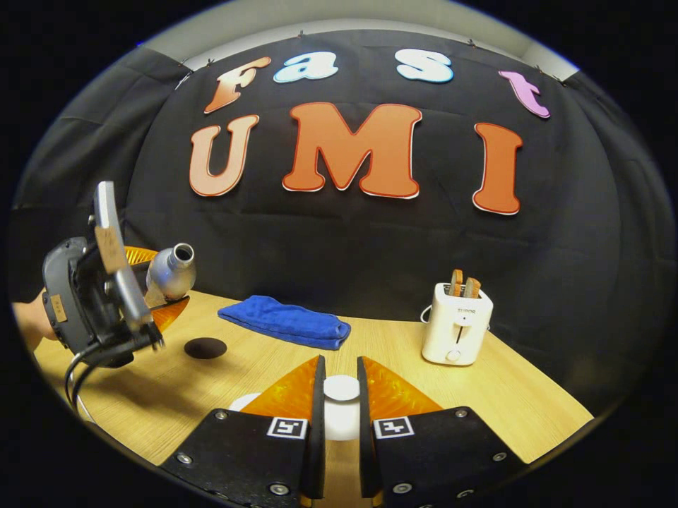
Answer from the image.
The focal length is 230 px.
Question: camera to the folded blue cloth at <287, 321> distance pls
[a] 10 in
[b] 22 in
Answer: [b] 22 in

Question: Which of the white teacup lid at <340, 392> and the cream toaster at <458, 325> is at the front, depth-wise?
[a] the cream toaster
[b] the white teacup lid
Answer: [b] the white teacup lid

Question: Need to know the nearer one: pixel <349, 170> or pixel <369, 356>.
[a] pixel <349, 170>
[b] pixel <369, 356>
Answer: [b] pixel <369, 356>

